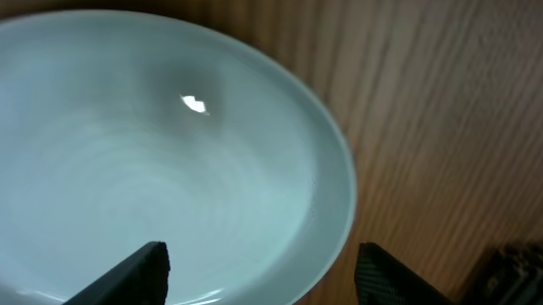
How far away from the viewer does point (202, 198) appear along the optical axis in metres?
0.154

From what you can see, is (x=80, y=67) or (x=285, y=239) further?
(x=285, y=239)

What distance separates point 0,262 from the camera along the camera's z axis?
0.150 metres

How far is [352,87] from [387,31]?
0.025m

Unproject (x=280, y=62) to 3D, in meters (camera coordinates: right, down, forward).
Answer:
(0.003, -0.034, 0.125)

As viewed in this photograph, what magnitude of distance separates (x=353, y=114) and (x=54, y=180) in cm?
12.9

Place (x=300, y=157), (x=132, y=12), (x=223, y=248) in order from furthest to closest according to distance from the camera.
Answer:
(x=223, y=248)
(x=300, y=157)
(x=132, y=12)

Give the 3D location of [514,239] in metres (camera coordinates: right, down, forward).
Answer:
(0.163, 0.058, 0.230)

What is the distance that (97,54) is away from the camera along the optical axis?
0.108 metres

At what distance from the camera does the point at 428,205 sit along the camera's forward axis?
0.627ft

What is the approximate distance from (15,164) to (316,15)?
0.129 m

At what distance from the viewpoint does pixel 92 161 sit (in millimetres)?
131

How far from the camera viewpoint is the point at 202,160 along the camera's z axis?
142 millimetres

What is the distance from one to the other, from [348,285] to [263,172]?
116 millimetres

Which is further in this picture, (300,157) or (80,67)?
(300,157)

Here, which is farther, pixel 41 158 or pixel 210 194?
pixel 210 194

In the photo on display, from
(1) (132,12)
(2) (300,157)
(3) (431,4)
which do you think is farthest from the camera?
(2) (300,157)

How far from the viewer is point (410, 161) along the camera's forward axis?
16.9 centimetres

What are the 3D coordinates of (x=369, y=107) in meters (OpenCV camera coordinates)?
(0.043, -0.020, 0.146)

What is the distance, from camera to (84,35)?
104mm

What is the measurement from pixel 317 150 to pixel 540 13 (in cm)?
10.5

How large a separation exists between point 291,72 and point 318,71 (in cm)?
1.1

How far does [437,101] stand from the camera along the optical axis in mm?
151
